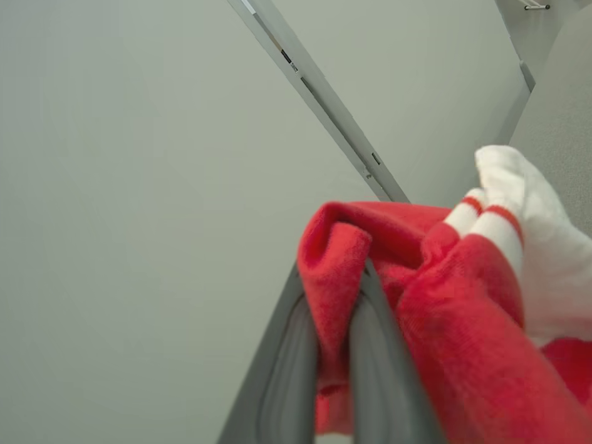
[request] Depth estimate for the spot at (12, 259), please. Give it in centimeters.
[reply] About 43.0 centimeters.
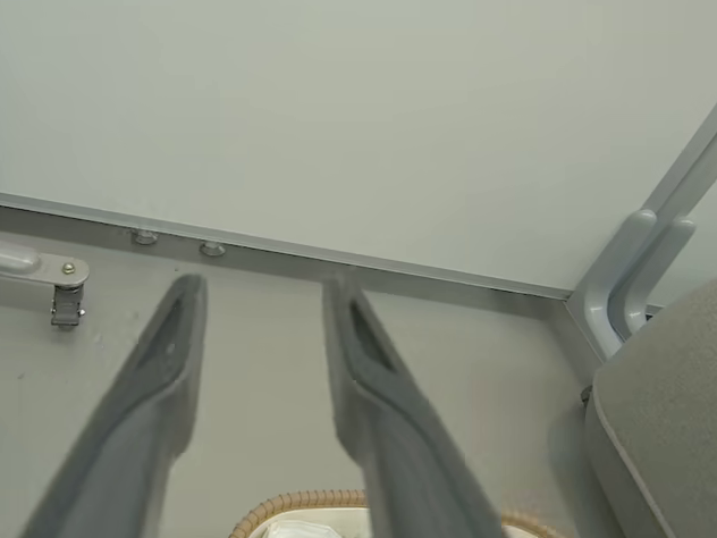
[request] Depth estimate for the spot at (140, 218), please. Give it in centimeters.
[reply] About 73.6 centimeters.
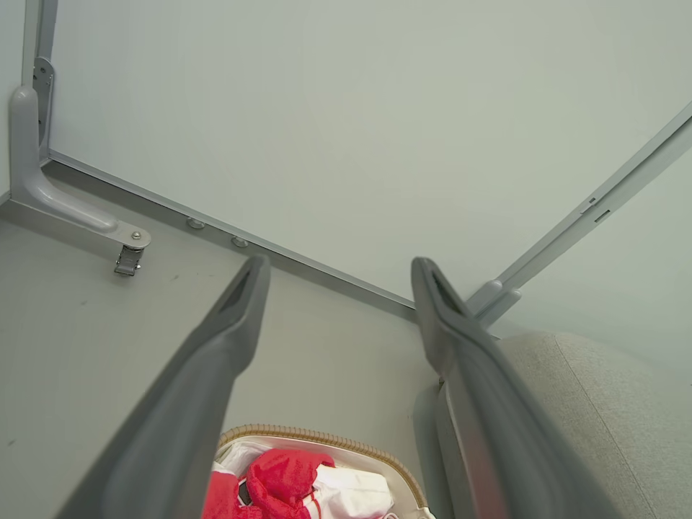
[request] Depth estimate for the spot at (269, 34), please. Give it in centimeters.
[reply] About 53.3 centimeters.
